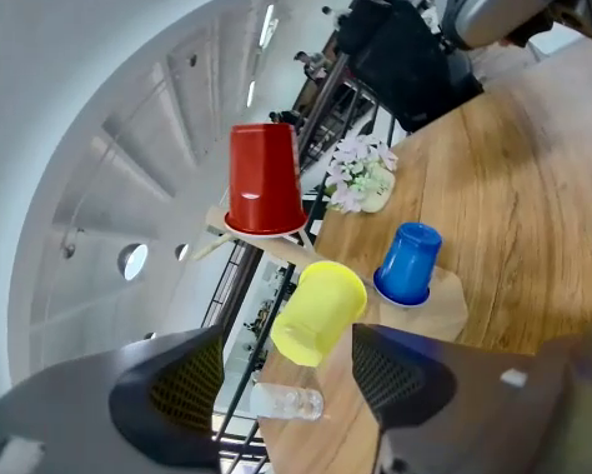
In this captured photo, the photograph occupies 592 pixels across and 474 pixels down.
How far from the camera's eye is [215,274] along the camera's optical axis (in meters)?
6.044

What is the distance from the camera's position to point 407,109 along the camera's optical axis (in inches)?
34.70

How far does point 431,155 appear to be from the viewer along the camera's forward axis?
0.375 m

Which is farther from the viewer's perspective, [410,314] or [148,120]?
[148,120]

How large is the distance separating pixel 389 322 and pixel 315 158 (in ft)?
15.459

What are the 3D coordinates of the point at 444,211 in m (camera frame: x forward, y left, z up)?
(0.302, -0.277, 0.046)

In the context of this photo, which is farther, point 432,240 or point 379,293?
point 379,293

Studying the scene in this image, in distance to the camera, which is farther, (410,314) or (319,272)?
(410,314)

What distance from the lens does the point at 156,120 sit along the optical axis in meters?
2.932

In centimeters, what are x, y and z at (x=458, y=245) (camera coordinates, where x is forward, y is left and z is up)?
(25.3, -26.4, -1.4)

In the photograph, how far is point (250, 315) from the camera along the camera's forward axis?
6.317 meters

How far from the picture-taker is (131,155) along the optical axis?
9.125ft

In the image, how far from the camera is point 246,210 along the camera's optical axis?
0.132 metres

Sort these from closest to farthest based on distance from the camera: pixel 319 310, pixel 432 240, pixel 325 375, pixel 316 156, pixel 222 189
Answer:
pixel 319 310 → pixel 432 240 → pixel 325 375 → pixel 316 156 → pixel 222 189

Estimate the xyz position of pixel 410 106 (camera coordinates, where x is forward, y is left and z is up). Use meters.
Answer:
(0.855, -0.653, 0.732)

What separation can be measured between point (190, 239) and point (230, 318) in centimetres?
573.7

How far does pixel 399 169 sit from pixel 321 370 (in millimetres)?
557

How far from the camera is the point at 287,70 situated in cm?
493.7

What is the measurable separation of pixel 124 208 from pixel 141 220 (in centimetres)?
94.4

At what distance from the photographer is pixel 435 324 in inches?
8.97

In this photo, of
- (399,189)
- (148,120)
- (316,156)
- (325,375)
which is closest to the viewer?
(325,375)

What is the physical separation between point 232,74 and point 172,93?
2.645 m

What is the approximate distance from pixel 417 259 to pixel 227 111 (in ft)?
24.978
